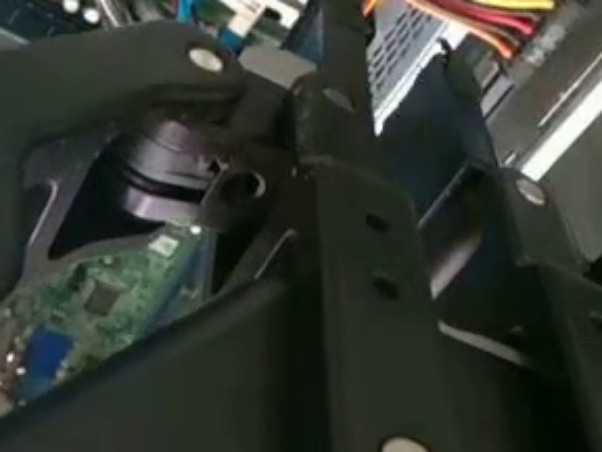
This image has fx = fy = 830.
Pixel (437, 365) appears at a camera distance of 3 inches.
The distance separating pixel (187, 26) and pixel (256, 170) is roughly 1 inch.
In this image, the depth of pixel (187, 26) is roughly 4 inches.
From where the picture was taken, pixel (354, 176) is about 4 inches away.
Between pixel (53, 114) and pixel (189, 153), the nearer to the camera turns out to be pixel (53, 114).
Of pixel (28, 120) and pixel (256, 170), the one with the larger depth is pixel (256, 170).
